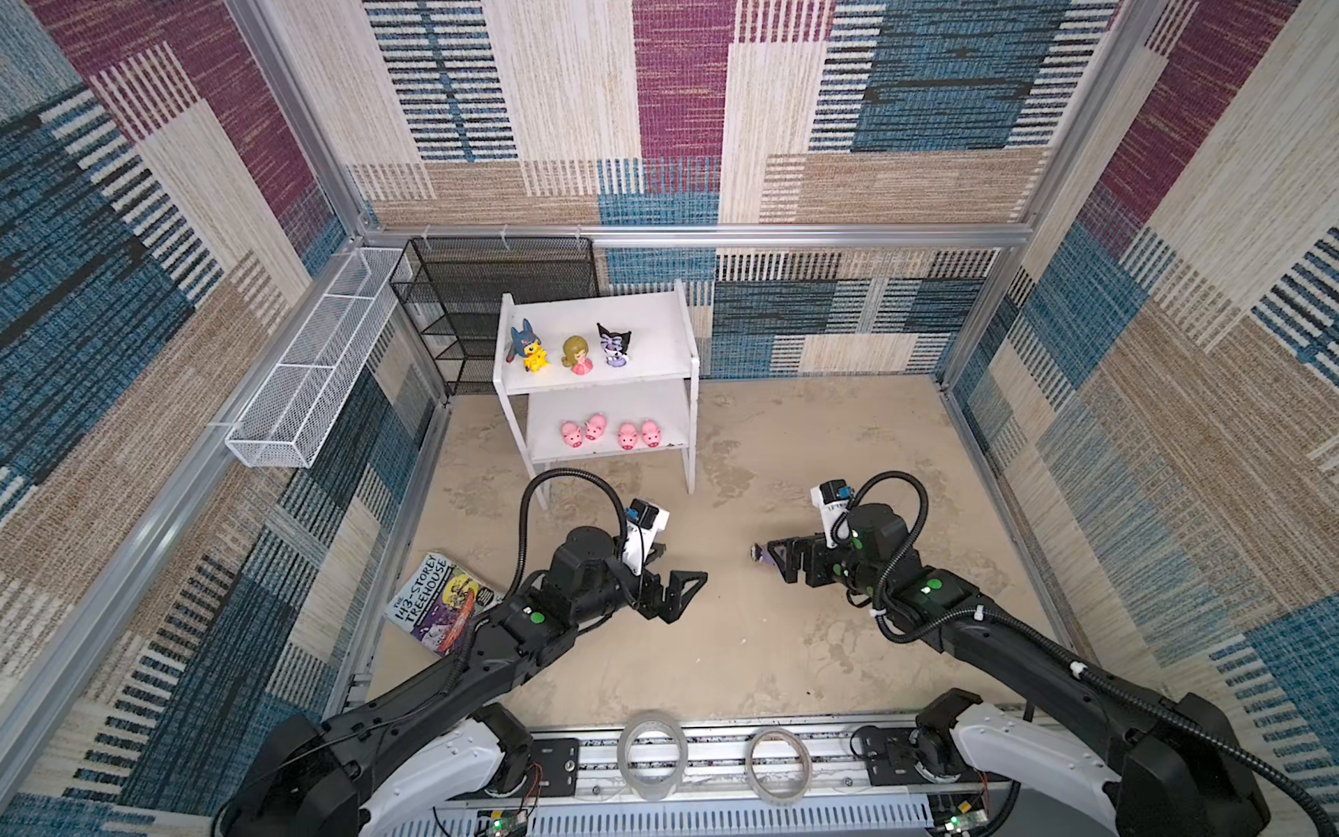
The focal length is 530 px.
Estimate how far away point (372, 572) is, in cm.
98.3
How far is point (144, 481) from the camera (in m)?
0.567
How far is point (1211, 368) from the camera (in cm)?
65.0
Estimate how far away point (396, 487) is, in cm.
108.0
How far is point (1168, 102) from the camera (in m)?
0.703
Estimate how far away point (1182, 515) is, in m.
0.693
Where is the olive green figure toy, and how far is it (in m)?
(575, 347), 0.752 m
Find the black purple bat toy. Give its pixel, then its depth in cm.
(614, 344), 74.6 cm
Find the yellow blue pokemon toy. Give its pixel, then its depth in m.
(526, 345), 0.750 m
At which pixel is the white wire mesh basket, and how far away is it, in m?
(286, 421), 0.717 m
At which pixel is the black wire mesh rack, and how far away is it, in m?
(455, 289), 1.064 m
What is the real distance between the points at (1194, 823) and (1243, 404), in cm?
47.6
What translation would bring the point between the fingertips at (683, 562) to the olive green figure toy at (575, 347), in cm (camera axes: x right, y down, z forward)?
-15.5, -31.2, -2.7
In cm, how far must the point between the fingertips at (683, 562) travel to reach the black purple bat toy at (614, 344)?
33.1
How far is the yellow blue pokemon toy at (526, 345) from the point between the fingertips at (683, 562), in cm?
38.7
